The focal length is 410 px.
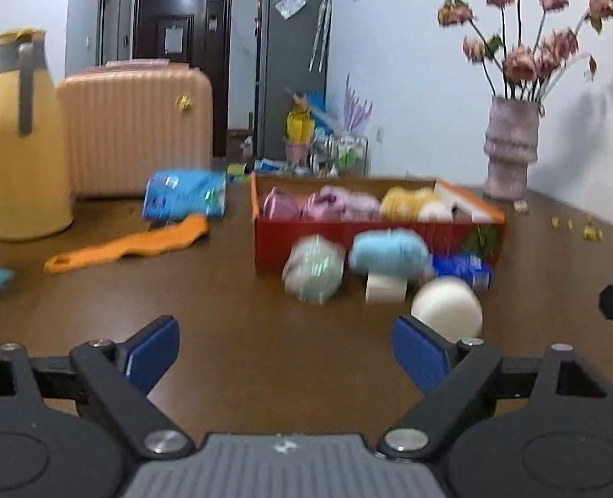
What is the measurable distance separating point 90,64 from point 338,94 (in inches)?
81.89

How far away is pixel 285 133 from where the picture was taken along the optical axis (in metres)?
3.263

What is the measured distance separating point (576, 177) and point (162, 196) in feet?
3.169

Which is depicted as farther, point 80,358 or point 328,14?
point 328,14

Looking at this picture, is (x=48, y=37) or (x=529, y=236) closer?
(x=529, y=236)

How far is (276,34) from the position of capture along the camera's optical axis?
2.944 m

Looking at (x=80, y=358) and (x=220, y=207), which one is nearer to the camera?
(x=80, y=358)

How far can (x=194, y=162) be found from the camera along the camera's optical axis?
28.07 inches

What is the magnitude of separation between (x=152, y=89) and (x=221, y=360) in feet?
1.721

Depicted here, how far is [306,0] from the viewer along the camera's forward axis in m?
2.869

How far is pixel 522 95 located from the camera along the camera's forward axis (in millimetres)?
794

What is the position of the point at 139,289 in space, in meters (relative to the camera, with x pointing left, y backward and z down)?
(0.179, -0.420, 0.045)

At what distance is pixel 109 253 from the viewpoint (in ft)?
1.615

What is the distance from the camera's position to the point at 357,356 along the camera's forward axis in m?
0.342

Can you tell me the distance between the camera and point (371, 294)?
17.02 inches

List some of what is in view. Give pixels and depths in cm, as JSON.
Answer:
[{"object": "light blue ball", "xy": [392, 252], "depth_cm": 41.7}, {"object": "grey-green ball", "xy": [315, 274], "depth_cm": 41.5}, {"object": "white block", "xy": [386, 288], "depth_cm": 43.2}, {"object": "yellow thermos", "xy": [25, 139], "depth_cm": 45.6}, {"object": "blue roll", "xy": [464, 269], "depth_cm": 45.5}, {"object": "white ball", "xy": [447, 310], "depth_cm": 33.2}]

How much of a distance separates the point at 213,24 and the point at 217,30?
0.298 feet

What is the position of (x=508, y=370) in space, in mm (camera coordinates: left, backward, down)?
(-49, -90, 30)
